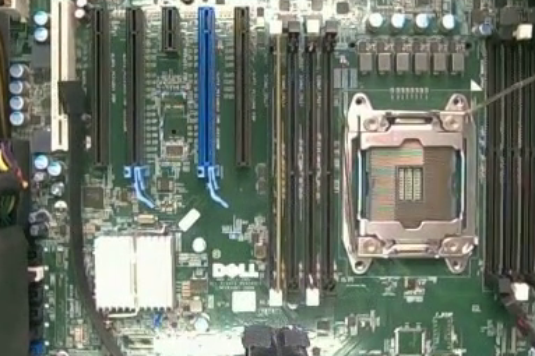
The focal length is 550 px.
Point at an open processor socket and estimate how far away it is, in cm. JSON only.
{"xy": [409, 182], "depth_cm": 31.5}
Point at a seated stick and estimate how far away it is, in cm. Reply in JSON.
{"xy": [277, 162], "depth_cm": 31.4}
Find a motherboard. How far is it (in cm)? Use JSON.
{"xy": [215, 239], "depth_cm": 31.8}
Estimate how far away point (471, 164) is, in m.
0.315
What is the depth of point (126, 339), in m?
0.320
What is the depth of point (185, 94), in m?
0.318
